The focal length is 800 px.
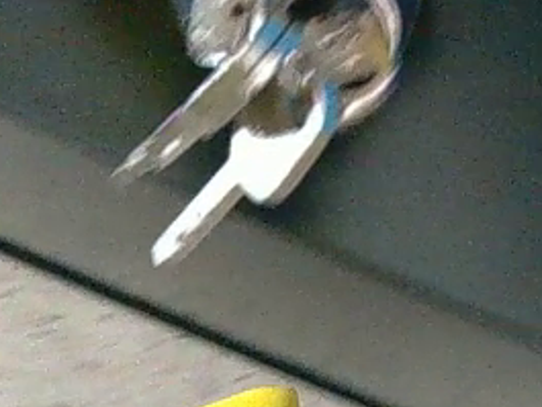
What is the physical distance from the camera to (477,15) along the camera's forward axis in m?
0.141

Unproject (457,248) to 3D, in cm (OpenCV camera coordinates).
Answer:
(3.0, 0.7, 12.6)

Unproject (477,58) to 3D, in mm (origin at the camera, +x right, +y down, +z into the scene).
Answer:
(37, -26, 138)

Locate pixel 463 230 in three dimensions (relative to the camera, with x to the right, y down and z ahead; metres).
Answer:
(0.031, 0.004, 0.127)

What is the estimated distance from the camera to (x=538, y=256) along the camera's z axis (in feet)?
0.414

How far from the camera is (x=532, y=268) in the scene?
0.412ft

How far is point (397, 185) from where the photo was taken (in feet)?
0.423

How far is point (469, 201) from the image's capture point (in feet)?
0.423

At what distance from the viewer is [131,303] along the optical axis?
30.0 centimetres

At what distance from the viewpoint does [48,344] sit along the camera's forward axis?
0.293 metres

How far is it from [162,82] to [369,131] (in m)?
0.034

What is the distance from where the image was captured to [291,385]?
0.961 ft

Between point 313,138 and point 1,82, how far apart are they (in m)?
0.060

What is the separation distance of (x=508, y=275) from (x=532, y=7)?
53 mm

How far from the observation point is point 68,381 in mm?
288

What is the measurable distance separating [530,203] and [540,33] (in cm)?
3.4
